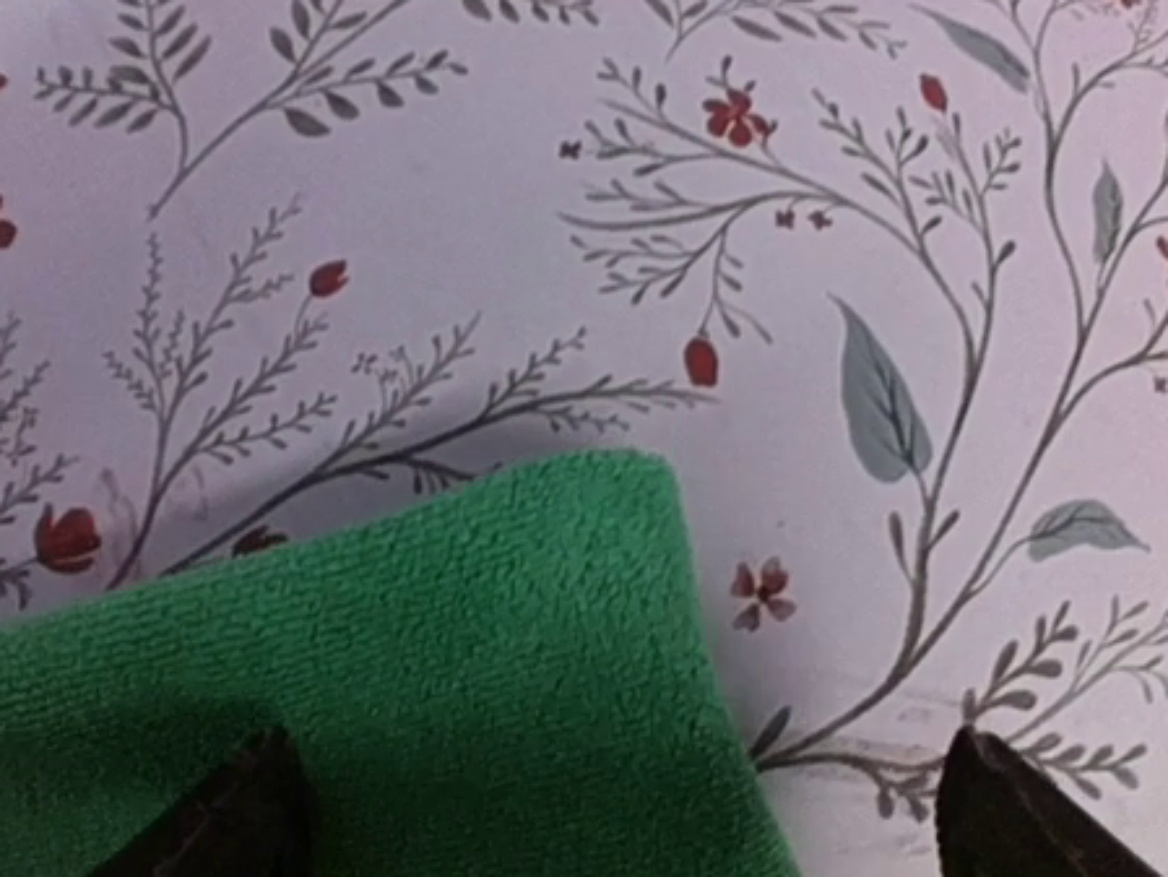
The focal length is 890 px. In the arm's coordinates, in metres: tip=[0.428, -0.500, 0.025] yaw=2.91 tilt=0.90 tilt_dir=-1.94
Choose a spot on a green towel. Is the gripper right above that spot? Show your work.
Green towel: pixel (482, 664)
Going straight down, the gripper lands at: (621, 786)
Gap right in the picture ≈ -0.017 m
Gap up in the picture ≈ 0.015 m
Picture right, in the arm's axes = (cos(yaw), sin(yaw)) = (cos(2.91), sin(2.91)) = (-0.973, 0.230)
Picture up, in the arm's axes = (-sin(yaw), cos(yaw)) = (-0.230, -0.973)
Move = gap right × picture right + gap up × picture up = -0.017 × (-0.973, 0.230) + 0.015 × (-0.230, -0.973) = (0.013, -0.019) m
Goal = tip + move = (0.428, -0.500) + (0.013, -0.019) = (0.441, -0.519) m
Length of the move = √(0.013² + (-0.019)²) = 0.023 m
Lined up (within 0.02 m)? 0.023 ≥ 0.02, so no
